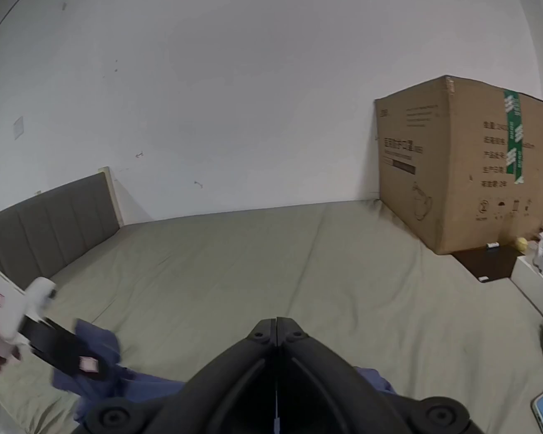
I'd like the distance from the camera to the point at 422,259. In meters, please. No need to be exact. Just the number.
0.56

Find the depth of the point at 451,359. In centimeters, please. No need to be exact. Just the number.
27

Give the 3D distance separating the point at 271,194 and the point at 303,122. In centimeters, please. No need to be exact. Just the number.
39

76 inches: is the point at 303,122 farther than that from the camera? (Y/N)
N

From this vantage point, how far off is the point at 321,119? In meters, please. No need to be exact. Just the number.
1.05

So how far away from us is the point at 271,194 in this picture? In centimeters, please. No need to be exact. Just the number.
119

